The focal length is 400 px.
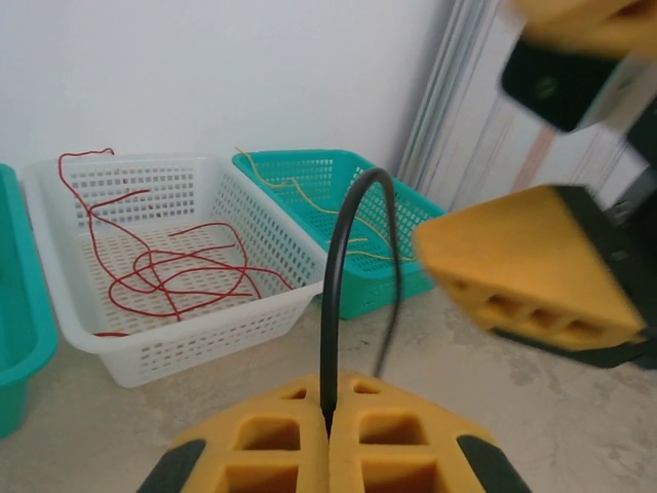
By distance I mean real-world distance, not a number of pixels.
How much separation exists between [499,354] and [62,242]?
1.831ft

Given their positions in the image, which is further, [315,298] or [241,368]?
[315,298]

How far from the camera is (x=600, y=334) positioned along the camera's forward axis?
0.112 meters

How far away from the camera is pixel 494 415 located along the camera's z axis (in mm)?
452

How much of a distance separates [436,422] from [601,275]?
83 millimetres

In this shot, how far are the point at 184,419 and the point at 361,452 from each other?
363 mm

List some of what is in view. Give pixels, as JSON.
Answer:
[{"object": "loose black cable", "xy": [331, 267]}]

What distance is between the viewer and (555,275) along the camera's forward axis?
0.115m

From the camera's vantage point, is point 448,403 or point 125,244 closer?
point 448,403

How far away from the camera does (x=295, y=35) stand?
0.673 metres

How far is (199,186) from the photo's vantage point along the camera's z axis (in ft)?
2.074

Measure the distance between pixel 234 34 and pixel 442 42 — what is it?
1.453ft

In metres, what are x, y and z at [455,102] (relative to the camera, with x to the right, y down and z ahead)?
(0.275, -0.297, 0.836)

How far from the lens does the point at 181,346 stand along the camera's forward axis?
0.360 m

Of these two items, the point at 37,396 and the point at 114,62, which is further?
the point at 114,62

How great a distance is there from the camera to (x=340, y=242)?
7.9 cm

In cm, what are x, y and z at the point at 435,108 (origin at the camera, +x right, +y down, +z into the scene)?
(24.3, -29.5, 86.9)

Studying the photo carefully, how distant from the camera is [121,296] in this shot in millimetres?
472
